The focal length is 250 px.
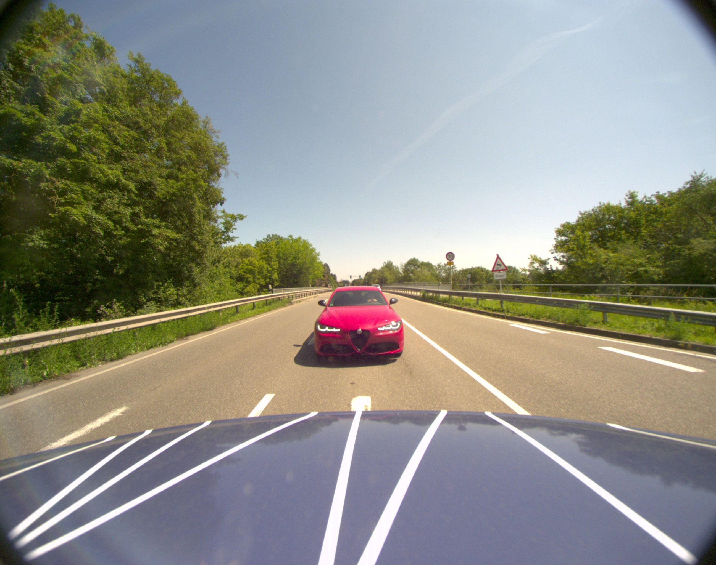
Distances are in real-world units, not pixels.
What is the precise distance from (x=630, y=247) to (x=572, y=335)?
21.2 metres

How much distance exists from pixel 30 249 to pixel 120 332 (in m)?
6.29

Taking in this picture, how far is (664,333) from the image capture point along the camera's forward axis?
5.90 meters

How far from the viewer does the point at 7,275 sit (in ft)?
21.6

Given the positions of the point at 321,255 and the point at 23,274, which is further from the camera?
the point at 321,255

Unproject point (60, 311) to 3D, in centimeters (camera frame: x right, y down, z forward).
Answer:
(-1056, 94, 890)

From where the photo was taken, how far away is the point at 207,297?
13.1 metres

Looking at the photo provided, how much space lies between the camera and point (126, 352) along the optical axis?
5.69 m

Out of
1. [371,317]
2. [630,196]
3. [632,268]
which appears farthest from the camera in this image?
[630,196]

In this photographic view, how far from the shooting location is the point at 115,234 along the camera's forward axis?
887cm

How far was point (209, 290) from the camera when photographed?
14709 mm

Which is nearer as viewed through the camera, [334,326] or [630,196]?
[334,326]

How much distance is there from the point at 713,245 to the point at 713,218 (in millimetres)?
5075

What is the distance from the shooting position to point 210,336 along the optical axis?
853 centimetres

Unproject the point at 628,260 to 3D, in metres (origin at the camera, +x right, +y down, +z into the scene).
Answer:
(19.82, -1.85, 18.53)

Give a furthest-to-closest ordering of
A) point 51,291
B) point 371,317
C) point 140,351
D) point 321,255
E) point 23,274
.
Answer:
point 321,255 > point 51,291 > point 23,274 > point 140,351 > point 371,317

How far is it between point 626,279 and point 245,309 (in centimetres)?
2550

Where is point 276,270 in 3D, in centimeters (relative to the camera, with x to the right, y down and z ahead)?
(-1924, -332, 5803)

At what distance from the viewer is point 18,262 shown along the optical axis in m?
6.50

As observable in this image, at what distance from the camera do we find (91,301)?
10.2m

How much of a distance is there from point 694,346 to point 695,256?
49.0ft

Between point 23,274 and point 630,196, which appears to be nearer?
point 23,274

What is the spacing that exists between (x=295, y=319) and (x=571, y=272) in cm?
2186
